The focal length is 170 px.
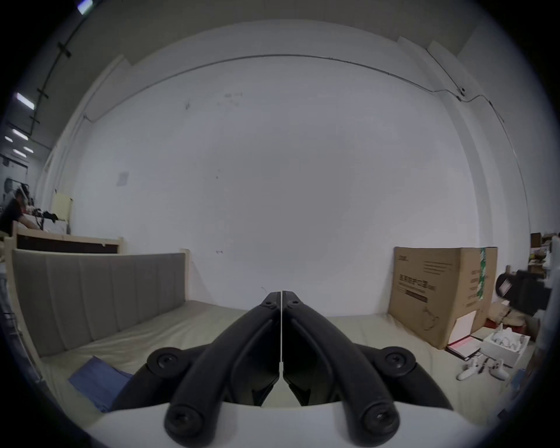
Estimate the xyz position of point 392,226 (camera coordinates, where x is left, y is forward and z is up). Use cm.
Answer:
(-83.0, 104.6, -1.0)

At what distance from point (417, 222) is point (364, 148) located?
734 millimetres

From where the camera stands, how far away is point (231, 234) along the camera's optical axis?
43.58 inches

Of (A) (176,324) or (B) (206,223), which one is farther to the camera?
(B) (206,223)

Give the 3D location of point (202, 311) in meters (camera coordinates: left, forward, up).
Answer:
(0.494, 0.892, -0.556)

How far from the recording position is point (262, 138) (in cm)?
118.2

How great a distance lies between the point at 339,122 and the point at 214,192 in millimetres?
1158

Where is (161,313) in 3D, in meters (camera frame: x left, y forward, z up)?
(0.697, 0.717, -0.517)

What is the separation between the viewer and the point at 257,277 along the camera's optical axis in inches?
41.87

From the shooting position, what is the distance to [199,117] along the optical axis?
1.26 meters

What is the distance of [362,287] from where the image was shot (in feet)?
3.32

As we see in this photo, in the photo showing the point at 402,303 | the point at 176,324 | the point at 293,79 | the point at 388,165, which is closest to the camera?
the point at 176,324

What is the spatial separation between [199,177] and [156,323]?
105.4cm

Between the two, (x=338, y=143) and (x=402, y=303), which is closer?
(x=402, y=303)

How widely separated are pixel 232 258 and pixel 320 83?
1813 mm

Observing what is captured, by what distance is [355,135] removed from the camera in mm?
1143

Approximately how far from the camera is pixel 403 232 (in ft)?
3.38

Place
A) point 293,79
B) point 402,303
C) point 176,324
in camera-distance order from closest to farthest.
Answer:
point 176,324
point 402,303
point 293,79

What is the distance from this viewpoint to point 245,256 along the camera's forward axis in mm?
1085

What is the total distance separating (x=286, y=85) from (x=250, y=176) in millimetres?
1062

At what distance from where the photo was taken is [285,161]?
3.760 ft

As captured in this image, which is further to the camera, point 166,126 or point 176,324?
point 166,126

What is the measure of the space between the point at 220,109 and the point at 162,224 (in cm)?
116.1
